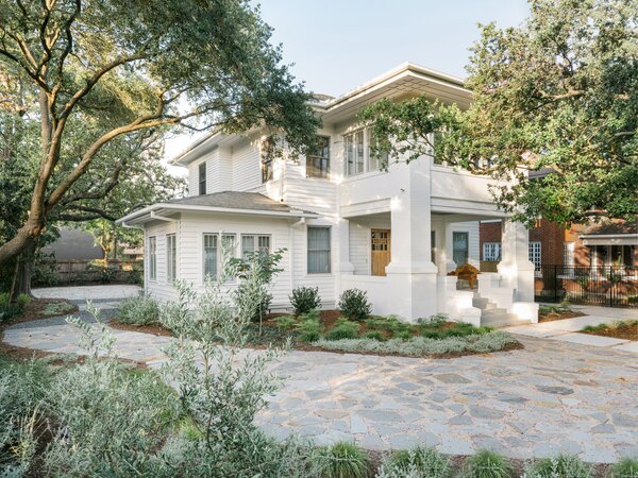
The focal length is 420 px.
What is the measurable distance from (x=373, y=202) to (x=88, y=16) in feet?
27.1

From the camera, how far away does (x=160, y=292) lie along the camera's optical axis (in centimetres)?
1400

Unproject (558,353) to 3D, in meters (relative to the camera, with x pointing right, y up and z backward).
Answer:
(4.78, -2.28, -8.37)

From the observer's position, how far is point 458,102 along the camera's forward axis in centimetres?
1229

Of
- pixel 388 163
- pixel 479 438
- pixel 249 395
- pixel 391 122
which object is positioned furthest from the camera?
pixel 388 163

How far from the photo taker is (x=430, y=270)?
11555mm

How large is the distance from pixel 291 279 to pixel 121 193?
31.8 feet

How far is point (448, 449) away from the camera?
3980 millimetres

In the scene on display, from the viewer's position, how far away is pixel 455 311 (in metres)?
11.7

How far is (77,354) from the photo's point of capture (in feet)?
25.1

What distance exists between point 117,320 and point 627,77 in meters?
13.3

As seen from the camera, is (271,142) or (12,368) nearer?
(12,368)

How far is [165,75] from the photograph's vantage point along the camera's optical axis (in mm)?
8062

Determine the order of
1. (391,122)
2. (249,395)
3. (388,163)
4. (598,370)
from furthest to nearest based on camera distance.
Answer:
(388,163) > (391,122) > (598,370) > (249,395)

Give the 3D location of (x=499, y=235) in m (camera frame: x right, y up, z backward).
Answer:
(10.74, 0.22, -25.03)

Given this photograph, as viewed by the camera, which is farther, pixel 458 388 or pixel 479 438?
pixel 458 388

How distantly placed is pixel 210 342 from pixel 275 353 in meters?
0.43

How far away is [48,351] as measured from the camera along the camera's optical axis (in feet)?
26.6

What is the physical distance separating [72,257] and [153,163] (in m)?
20.9

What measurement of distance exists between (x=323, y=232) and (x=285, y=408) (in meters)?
9.27

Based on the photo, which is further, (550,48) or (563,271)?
(563,271)

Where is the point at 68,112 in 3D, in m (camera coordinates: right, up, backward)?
(-4.77, 2.42, -7.99)

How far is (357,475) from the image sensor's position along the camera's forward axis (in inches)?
137
